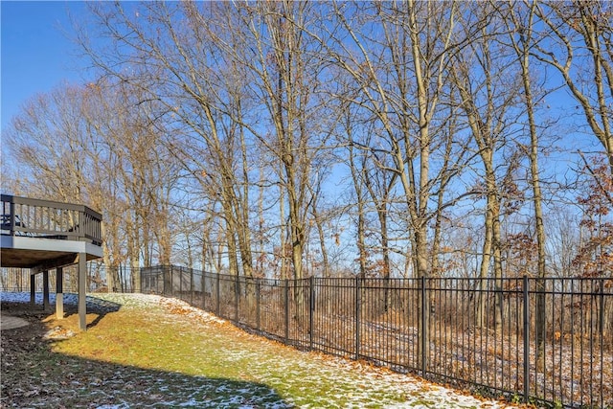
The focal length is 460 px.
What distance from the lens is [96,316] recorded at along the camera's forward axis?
44.3 ft

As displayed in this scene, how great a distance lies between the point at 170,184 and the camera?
82.4 feet

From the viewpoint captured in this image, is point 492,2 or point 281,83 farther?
point 281,83

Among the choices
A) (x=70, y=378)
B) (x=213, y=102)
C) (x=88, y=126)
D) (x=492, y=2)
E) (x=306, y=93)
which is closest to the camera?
(x=70, y=378)

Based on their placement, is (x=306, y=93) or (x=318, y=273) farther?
(x=318, y=273)

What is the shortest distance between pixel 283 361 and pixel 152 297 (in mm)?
12089

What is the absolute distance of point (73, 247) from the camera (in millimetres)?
11195

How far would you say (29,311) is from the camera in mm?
13102

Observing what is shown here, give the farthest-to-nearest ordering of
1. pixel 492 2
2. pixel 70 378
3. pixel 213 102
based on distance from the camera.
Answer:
pixel 213 102
pixel 492 2
pixel 70 378

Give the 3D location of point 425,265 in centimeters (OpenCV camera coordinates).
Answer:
(266, 137, 1028)

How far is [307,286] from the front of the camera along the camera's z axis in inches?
445

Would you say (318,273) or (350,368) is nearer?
(350,368)

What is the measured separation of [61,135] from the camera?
27.2m

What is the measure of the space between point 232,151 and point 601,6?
13868 mm

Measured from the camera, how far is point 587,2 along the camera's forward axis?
35.8 ft

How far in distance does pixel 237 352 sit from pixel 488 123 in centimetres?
976

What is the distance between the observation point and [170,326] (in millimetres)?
13398

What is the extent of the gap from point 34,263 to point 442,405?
1238 cm

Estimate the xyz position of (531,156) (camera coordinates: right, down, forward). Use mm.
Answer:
(6022, -1284, 12344)

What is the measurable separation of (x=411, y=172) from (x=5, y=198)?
48.3 feet

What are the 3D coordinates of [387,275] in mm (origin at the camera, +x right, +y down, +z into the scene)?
(3711, 3250, 21109)

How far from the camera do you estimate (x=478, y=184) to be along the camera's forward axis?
11016 millimetres

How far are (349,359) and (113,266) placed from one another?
22364 millimetres
